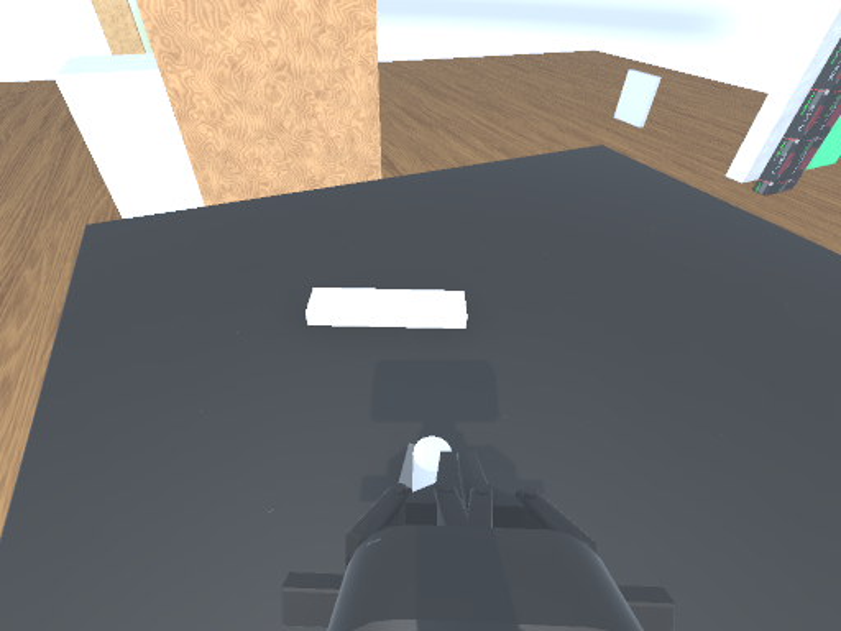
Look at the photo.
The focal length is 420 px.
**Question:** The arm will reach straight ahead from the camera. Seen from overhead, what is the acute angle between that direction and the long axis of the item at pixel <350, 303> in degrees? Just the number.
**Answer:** 88

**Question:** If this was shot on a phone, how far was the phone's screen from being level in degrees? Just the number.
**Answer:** 49

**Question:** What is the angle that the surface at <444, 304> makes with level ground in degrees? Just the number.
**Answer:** 0

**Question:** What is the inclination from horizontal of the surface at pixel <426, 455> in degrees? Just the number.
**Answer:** 1

